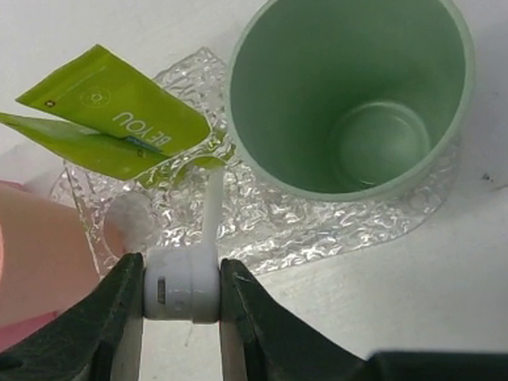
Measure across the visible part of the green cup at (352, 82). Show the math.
Real span: about 8.5 cm
Edge pixels: (227, 82), (471, 82)
Span in pixels = 471 - 227 = 244 px
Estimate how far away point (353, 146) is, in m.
0.303
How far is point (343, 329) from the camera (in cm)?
30.2
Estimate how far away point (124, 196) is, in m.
0.315
